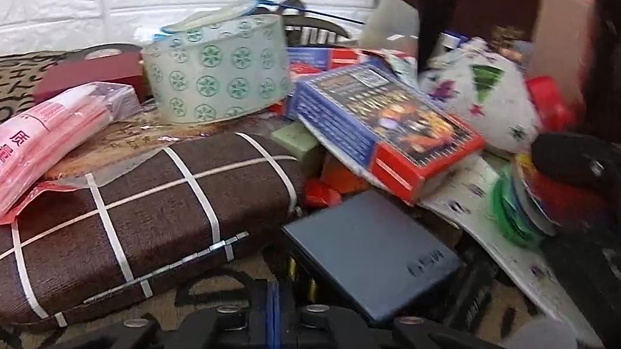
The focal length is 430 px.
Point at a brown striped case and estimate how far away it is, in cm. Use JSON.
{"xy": [83, 254], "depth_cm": 13.1}
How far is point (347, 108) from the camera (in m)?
0.18
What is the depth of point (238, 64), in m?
0.20
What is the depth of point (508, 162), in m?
0.20
